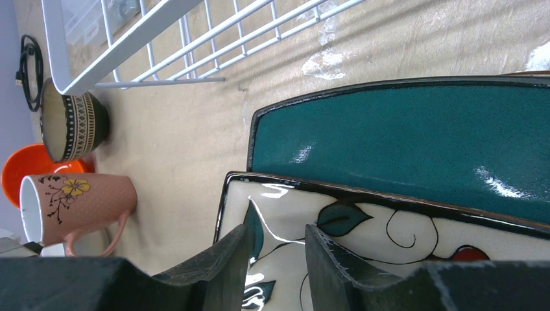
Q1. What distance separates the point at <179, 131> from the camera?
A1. In this image, the depth of the point at <179, 131> is roughly 300 mm.

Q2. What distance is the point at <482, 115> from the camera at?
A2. The camera sees the point at <482, 115> at a depth of 112 mm.

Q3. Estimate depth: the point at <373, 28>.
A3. The depth at the point at <373, 28> is 170 mm.

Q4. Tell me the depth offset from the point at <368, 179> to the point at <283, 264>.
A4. The point at <283, 264> is farther from the camera than the point at <368, 179> by 23 mm.

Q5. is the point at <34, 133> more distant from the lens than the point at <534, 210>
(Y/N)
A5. Y

